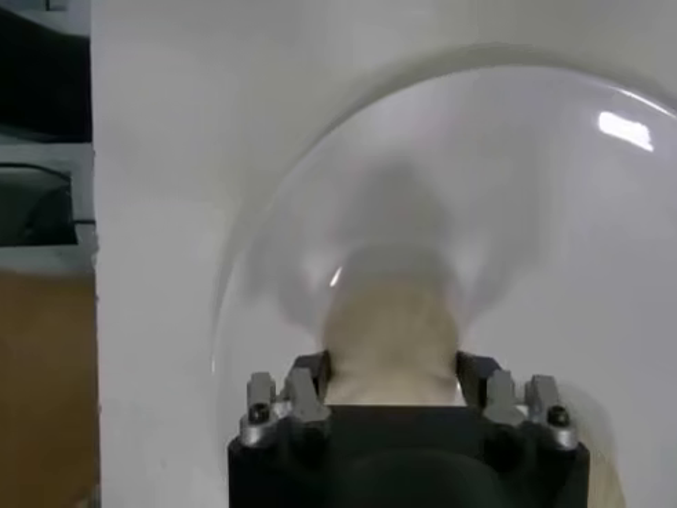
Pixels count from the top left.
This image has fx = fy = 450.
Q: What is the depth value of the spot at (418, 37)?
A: 25.2 centimetres
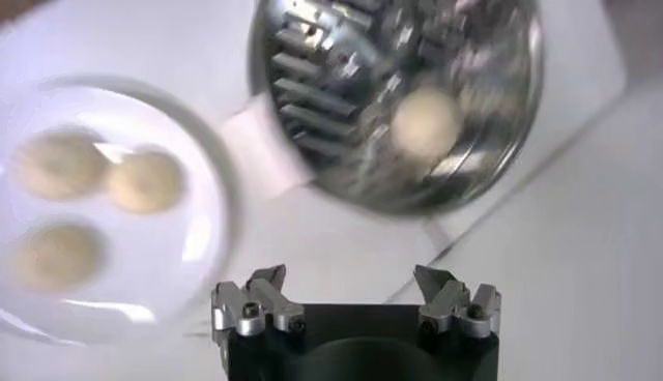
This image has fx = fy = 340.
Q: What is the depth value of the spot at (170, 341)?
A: 46.8 centimetres
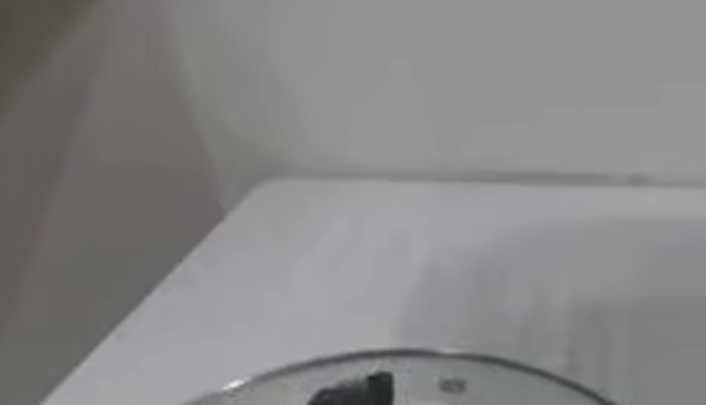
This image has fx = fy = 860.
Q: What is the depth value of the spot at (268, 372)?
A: 48.8 centimetres
